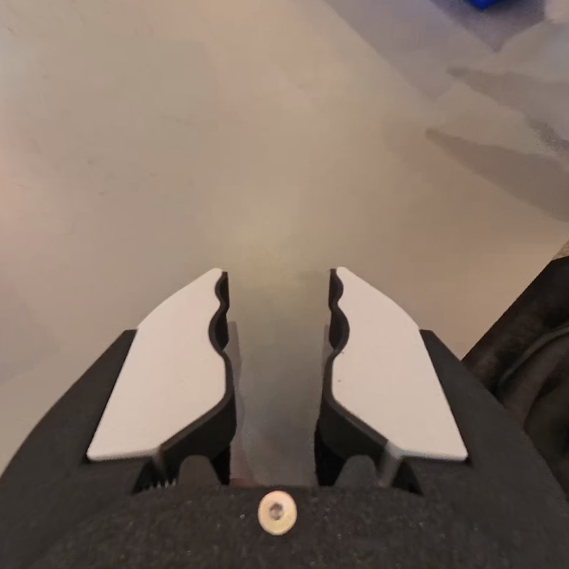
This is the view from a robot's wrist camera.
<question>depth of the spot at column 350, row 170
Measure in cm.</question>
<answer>20.9</answer>
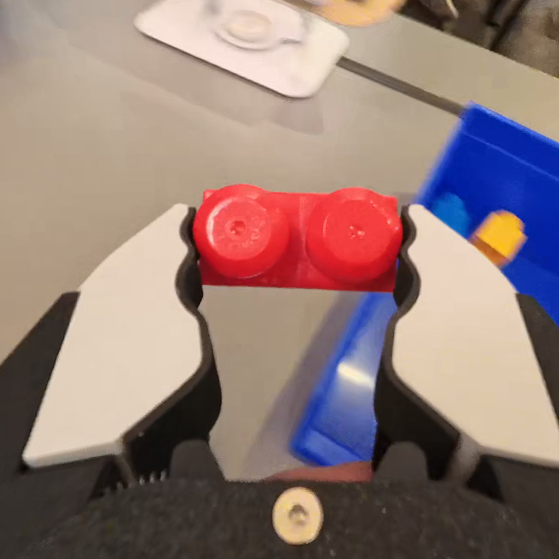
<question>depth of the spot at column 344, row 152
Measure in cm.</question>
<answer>41.0</answer>
